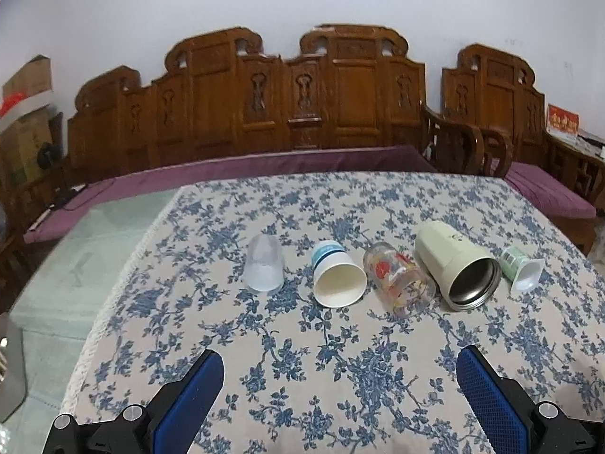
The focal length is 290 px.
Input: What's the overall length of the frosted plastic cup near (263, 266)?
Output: The longest measurement of the frosted plastic cup near (263, 266) is around 8.8 cm.
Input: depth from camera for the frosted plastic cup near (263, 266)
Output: The camera's distance to the frosted plastic cup near (263, 266) comes out to 39.5 cm.
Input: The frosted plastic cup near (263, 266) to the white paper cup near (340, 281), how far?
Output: The Euclidean distance from the frosted plastic cup near (263, 266) to the white paper cup near (340, 281) measures 10.9 cm.
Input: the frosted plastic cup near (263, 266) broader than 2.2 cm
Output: yes
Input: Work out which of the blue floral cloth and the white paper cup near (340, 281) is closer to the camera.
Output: Looking at the blue floral cloth and the white paper cup near (340, 281), the camera sits closer to the blue floral cloth.
